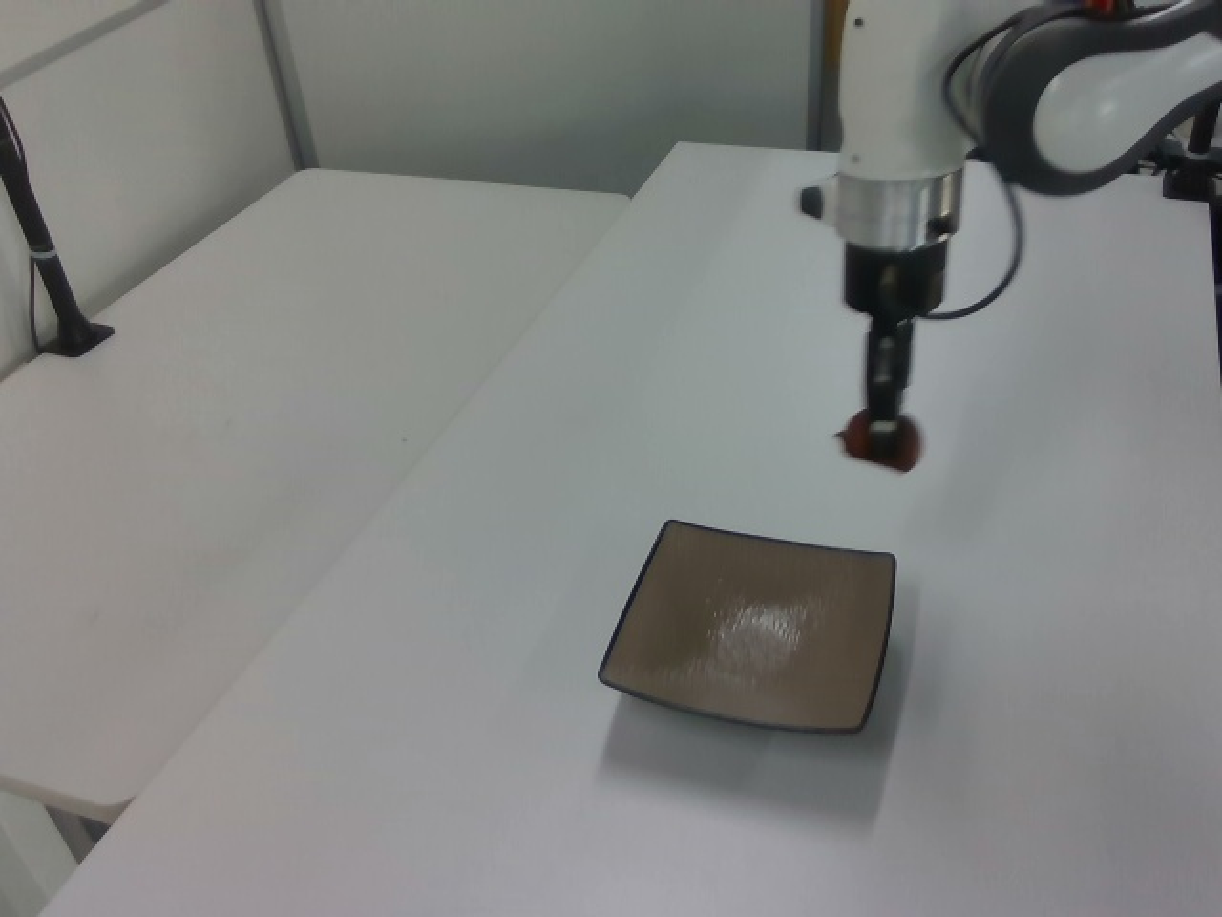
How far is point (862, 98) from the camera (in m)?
0.786
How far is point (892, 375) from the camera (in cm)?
84.8
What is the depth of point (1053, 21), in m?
0.740
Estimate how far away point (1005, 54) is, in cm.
73.4
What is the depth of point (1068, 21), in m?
0.738
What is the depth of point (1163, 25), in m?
0.686
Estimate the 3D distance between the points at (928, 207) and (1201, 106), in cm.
17.7
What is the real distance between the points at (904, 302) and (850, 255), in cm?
5.2
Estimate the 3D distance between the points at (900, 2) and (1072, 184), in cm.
16.2
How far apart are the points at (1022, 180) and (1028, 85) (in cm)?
6.0
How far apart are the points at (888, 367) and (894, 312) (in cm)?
4.0
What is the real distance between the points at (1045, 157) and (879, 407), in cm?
24.4
